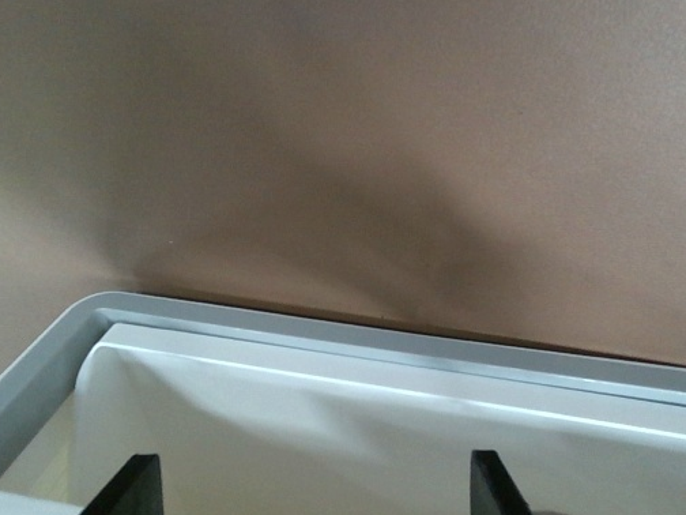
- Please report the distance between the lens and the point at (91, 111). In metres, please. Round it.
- I'd say 0.18 m.
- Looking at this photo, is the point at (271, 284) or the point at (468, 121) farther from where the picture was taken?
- That's the point at (271, 284).
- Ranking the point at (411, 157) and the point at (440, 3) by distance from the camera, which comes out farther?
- That's the point at (411, 157).
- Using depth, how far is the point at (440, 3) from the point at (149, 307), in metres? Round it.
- My estimate is 0.15 m.
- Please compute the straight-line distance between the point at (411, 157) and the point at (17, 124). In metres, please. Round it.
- The distance is about 0.14 m.
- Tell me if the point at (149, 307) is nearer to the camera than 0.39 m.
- Yes.
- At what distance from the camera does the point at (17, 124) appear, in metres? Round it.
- The point at (17, 124) sits about 0.19 m away.
